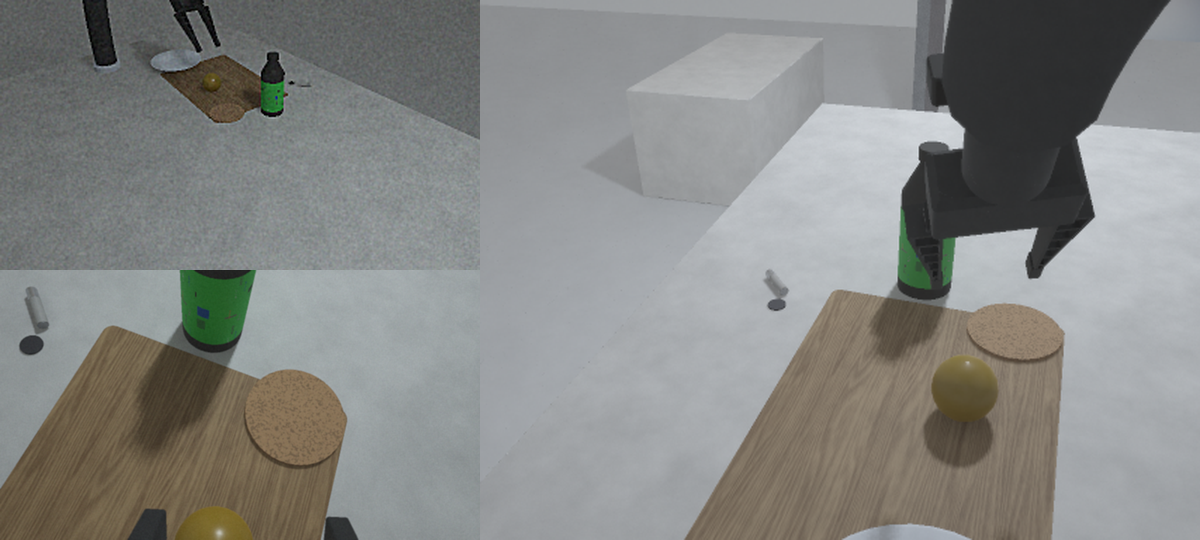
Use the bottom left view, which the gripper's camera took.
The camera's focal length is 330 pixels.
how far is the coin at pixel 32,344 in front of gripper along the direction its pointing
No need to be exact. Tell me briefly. 18 cm in the pointing direction.
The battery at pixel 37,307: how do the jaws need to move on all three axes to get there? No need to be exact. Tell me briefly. You'd move 20 cm left, 10 cm up and 20 cm forward.
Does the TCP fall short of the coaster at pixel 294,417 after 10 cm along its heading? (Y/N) Y
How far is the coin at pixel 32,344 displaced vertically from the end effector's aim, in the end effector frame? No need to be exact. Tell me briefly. Just 6 cm up.
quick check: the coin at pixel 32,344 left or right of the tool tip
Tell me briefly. left
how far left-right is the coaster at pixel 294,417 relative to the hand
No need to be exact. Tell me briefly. Looks like 4 cm right.
